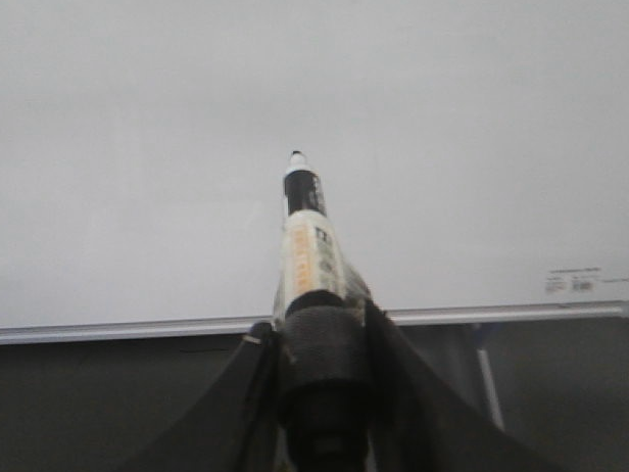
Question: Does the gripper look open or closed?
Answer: Closed around an object

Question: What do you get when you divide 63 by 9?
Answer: Dividing 63 by 9 gives 7.

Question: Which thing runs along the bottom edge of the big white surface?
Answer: A thin metallic strip

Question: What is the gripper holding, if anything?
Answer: A marker

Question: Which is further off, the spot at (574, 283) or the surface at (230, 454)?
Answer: spot at (574, 283)

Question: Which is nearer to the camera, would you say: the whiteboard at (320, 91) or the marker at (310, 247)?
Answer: marker

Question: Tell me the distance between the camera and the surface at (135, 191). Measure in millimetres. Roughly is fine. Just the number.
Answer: 394

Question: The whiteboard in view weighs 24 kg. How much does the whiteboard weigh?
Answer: The whiteboard weighs 24 kg.

